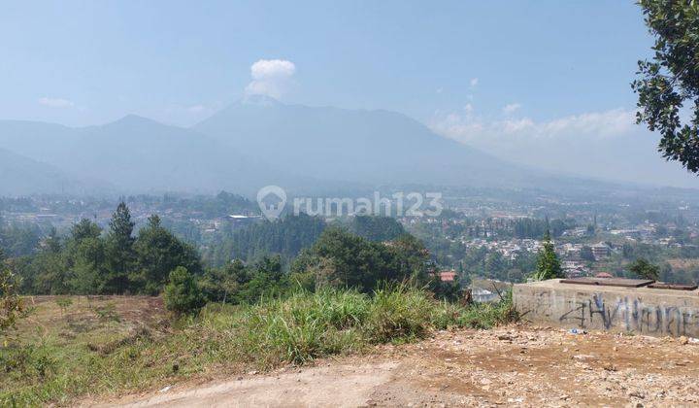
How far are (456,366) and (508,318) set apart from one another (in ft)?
6.07

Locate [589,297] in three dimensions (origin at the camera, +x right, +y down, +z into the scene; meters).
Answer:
(2.60, 1.01, 5.54)

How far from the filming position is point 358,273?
31.3m

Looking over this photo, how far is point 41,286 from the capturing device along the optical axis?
34.2 metres

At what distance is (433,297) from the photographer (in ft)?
21.0

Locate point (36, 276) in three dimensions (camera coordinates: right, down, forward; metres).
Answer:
(-22.00, 5.08, 35.97)

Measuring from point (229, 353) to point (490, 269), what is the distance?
48.8 meters

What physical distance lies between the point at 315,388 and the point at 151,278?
29845mm

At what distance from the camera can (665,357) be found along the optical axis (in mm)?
4441

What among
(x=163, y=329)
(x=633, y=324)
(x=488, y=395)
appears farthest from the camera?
(x=163, y=329)

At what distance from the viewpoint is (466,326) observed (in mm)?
5809

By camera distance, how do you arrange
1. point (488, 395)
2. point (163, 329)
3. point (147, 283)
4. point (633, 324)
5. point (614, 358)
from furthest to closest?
point (147, 283), point (163, 329), point (633, 324), point (614, 358), point (488, 395)

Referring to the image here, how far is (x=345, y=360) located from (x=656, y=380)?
253cm

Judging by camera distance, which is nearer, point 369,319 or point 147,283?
point 369,319

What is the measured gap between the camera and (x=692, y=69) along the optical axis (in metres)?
6.06

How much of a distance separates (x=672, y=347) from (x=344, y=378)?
3063 mm

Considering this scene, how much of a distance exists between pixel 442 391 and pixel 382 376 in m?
0.59

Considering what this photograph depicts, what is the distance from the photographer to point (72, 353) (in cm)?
913

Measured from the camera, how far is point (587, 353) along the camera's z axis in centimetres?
469

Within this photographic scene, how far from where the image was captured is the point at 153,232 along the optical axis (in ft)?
107

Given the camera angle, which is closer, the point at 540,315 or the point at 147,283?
the point at 540,315

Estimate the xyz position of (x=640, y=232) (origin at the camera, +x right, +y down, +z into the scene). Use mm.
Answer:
(45337, 4466, 79812)

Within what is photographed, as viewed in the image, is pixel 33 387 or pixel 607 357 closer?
pixel 607 357
